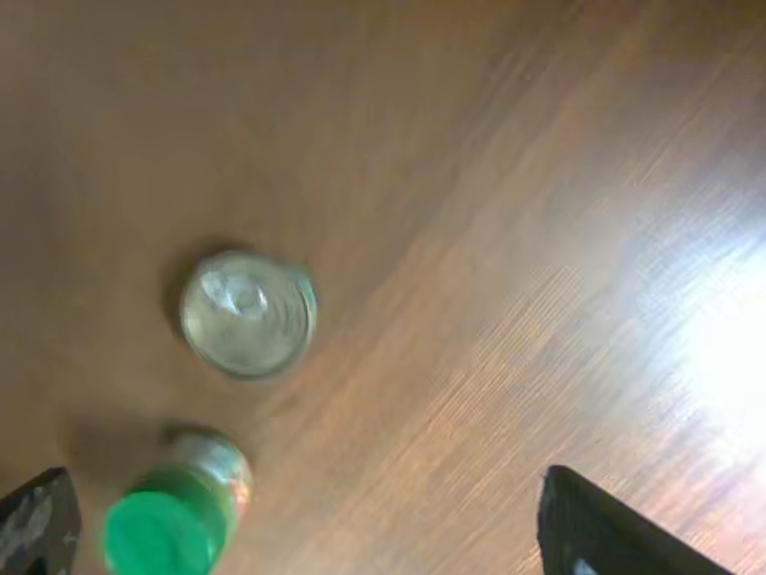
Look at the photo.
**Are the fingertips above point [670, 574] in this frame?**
yep

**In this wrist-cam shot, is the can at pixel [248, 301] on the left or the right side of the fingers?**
left

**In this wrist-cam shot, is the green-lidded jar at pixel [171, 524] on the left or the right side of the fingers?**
left

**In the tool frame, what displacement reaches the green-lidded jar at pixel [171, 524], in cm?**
7.7 left / 16.1 down / 14.1 forward

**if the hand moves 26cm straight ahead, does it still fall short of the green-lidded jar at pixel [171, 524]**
nope

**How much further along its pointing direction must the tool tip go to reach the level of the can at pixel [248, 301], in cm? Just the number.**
21.4

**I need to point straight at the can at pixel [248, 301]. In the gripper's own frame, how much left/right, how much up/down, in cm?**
3.9 left / 6.2 down

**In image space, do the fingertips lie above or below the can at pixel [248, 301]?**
below

